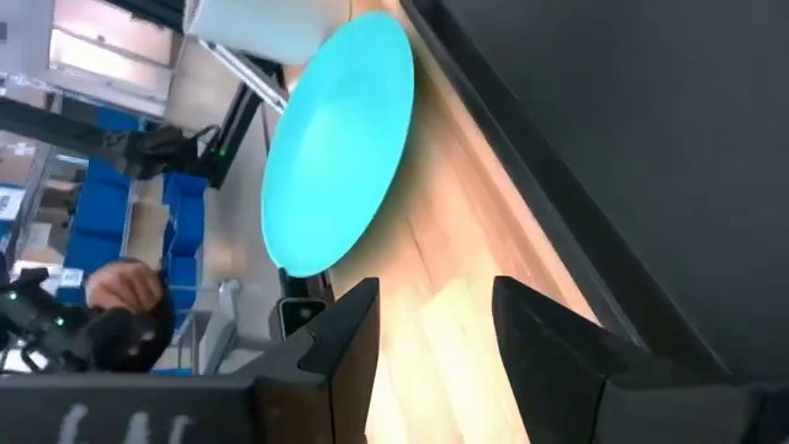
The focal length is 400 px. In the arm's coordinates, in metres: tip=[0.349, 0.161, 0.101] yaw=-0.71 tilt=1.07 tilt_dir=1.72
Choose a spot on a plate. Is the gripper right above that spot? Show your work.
Plate: pixel (338, 143)
Spot straight below the gripper: (599, 302)
Gap right in the image ≈ -0.245 m
Gap up in the image ≈ 0.165 m
Image right, in the arm's axes = (cos(yaw), sin(yaw)) = (cos(-0.71), sin(-0.71)) = (0.758, -0.652)
Image up, in the arm's axes = (-sin(yaw), cos(yaw)) = (0.652, 0.758)
Move = gap right × image right + gap up × image up = -0.245 × (0.758, -0.652) + 0.165 × (0.652, 0.758) = (-0.078, 0.285) m
Goal = tip + move = (0.349, 0.161) + (-0.078, 0.285) = (0.271, 0.446) m
Distance to move = √((-0.078)² + 0.285²) = 0.295 m
Lined up (within 0.02 m)? 0.295 ≥ 0.02, so no
